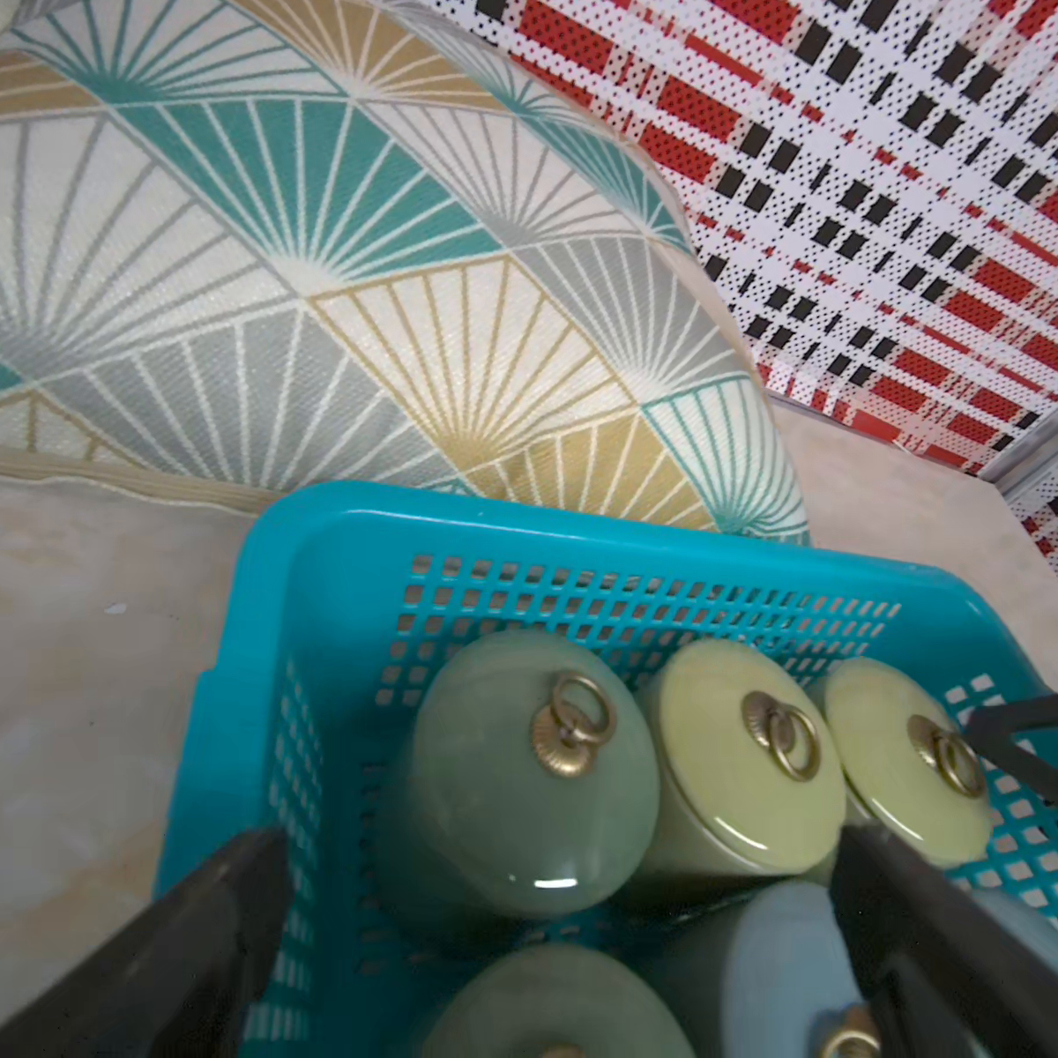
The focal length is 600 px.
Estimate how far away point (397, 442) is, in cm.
20.3
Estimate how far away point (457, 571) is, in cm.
21.1
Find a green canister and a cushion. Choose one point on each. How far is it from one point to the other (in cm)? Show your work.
Green canister: pixel (523, 791), depth ≈ 16.5 cm
Cushion: pixel (246, 248), depth ≈ 18.0 cm
Offset across the image ≈ 17.0 cm
Depth offset = 18.0 - 16.5 = 1.5 cm
Distance = √(offset across the image² + depth offset²) = √(17.0² + 1.5²) = 17.1 cm
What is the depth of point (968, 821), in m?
0.225
